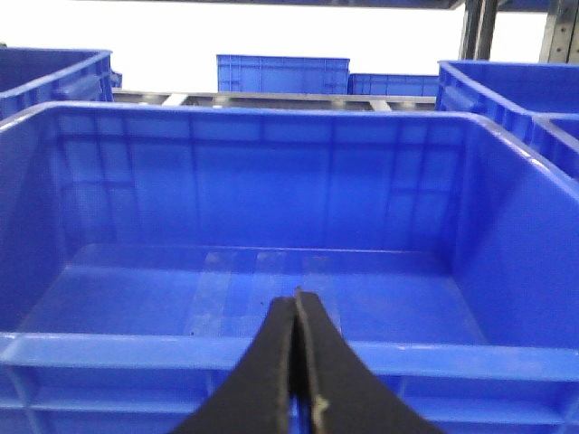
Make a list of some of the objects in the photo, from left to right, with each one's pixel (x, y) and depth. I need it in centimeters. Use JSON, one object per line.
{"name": "blue plastic bin", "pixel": [29, 77], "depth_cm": 69.2}
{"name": "blue plastic bin", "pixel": [143, 250], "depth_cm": 48.1}
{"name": "blue plastic bin", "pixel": [264, 74], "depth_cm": 118.3}
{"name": "blue plastic bin", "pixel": [359, 84], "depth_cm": 136.4}
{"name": "blue plastic bin", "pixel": [509, 94], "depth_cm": 67.6}

